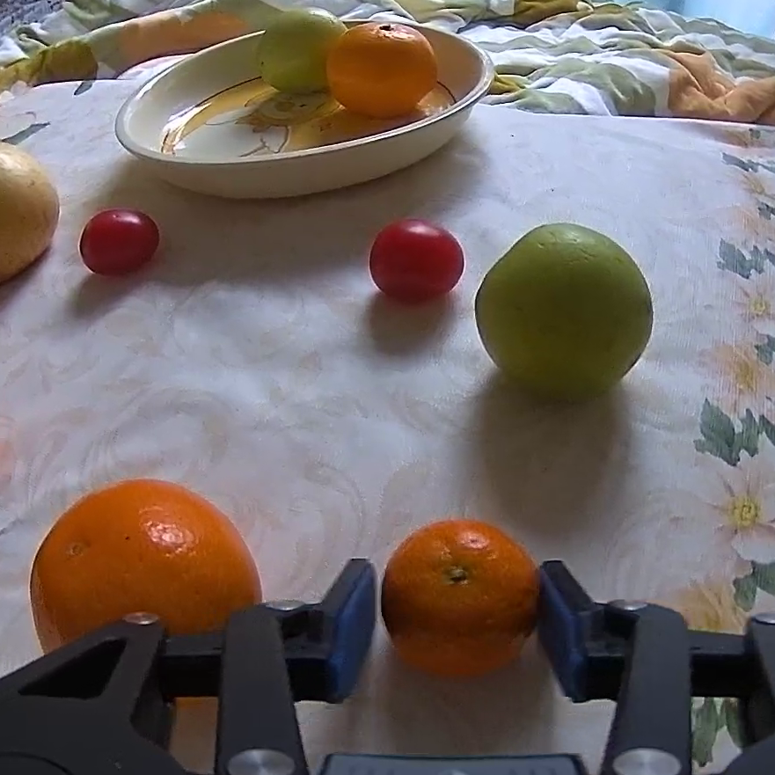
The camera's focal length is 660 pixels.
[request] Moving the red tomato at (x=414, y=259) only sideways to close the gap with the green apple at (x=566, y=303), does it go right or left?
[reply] right
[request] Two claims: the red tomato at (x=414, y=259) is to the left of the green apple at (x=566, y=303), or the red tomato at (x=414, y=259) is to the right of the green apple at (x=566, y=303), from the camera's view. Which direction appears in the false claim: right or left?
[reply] right
